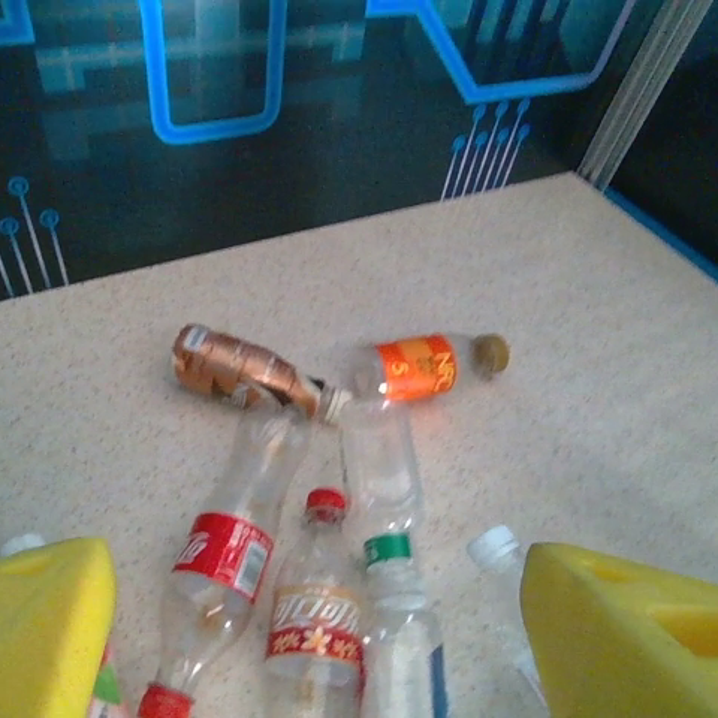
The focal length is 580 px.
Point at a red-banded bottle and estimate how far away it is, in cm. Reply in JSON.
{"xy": [216, 576], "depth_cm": 37.9}
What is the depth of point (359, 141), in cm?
66.8
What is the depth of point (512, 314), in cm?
66.8
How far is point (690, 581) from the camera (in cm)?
7.4
